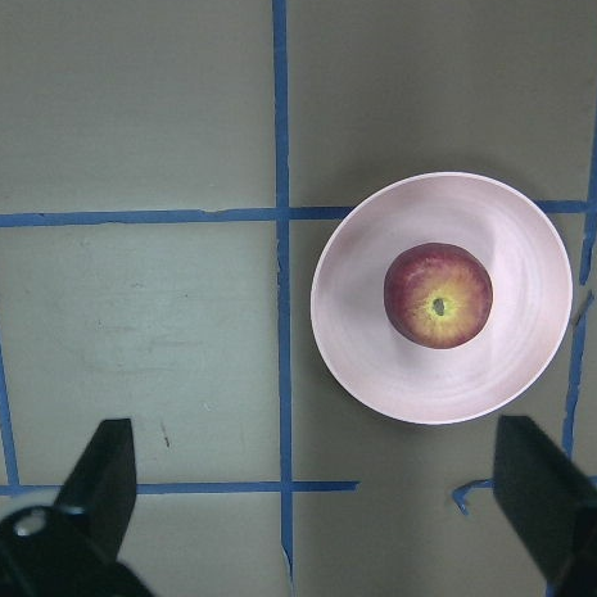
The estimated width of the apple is 7.3 centimeters.
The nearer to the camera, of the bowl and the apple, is the apple.
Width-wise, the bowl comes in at 19.8 centimeters.
